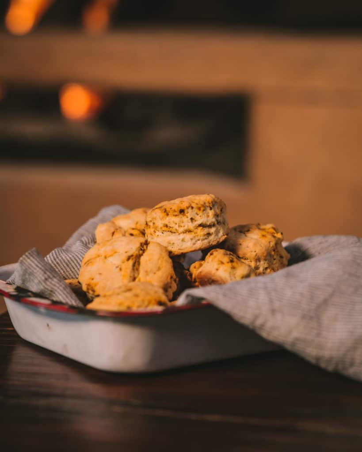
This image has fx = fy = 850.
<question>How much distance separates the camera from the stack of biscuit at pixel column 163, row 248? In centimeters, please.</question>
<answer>66.3 centimeters</answer>
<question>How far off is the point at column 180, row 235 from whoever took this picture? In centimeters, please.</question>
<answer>67.9 centimeters</answer>
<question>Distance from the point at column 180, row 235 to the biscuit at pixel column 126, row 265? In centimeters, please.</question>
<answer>5.5 centimeters</answer>
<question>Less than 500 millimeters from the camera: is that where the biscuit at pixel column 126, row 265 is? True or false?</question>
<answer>false</answer>
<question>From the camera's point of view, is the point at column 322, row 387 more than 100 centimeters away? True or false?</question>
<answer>false</answer>
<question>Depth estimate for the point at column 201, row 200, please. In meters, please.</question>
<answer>0.685 meters</answer>
